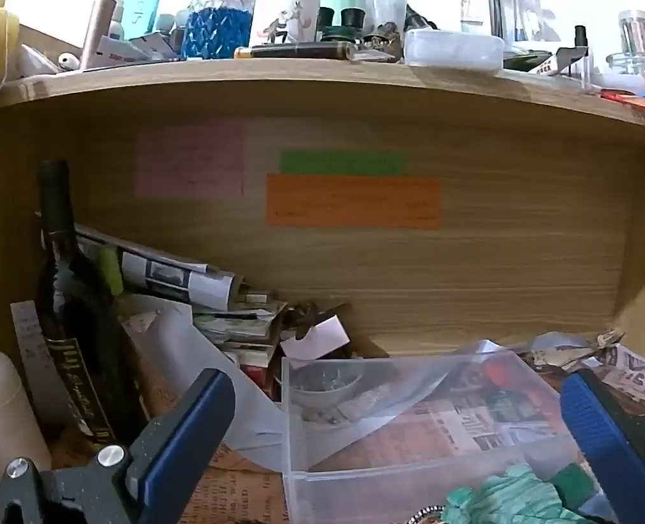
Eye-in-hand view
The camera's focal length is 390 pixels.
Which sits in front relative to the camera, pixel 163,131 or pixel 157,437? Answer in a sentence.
Pixel 157,437 is nearer the lens.
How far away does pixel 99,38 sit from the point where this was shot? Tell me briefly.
About 0.253 m.
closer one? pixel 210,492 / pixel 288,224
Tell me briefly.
pixel 210,492
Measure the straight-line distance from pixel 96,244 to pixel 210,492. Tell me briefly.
~0.246 m
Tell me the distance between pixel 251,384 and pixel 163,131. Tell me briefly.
Straight line: 0.314 m.
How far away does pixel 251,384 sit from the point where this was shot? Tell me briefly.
Somewhere near 0.389 m.
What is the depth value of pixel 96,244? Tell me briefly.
Looks like 0.332 m.
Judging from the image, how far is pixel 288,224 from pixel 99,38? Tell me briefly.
About 0.303 m.
